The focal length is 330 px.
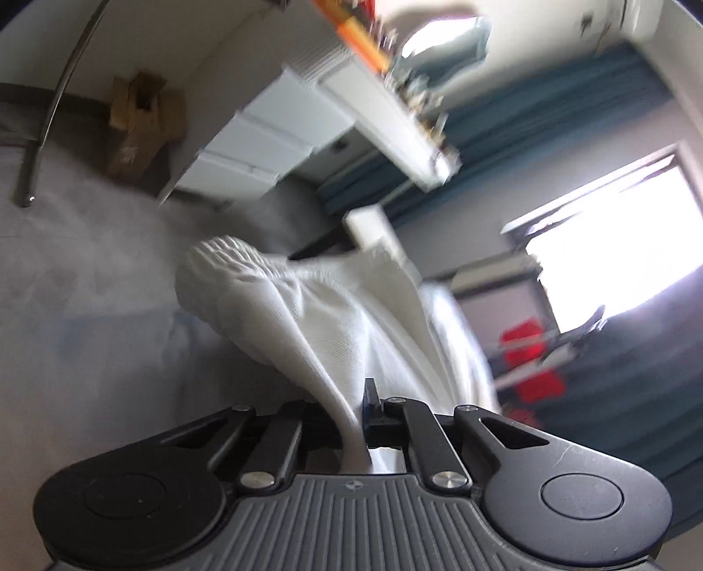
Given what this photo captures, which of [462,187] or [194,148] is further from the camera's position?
[462,187]

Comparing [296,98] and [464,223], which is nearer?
[296,98]

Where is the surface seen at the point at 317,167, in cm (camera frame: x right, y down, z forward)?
(-22.9, -85.6, 188.1)

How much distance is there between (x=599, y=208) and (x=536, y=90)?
84.3 cm

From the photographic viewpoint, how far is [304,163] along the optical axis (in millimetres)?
1793

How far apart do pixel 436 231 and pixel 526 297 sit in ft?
2.261

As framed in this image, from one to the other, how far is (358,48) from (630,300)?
178.7 cm

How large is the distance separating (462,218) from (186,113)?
5.377ft

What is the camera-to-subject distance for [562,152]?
5.204 ft

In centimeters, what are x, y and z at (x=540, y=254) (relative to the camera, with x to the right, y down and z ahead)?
(115.2, -33.1, 178.9)

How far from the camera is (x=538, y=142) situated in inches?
62.31

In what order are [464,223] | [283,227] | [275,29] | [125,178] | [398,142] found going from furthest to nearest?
1. [464,223]
2. [283,227]
3. [398,142]
4. [125,178]
5. [275,29]

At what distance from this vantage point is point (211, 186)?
1.028 m

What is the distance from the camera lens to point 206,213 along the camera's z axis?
1.186m

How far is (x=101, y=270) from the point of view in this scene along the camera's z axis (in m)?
0.739

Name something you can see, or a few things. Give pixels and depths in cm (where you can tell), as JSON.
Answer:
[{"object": "white garment", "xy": [316, 307]}, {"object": "curved metal rail", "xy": [57, 101]}, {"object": "bright window", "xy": [615, 246]}, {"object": "cardboard box", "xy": [140, 127], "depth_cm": 73.5}, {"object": "white cabinet", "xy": [263, 145], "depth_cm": 95.4}]

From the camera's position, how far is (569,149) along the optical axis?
1.560m

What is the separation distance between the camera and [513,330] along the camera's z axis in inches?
57.10
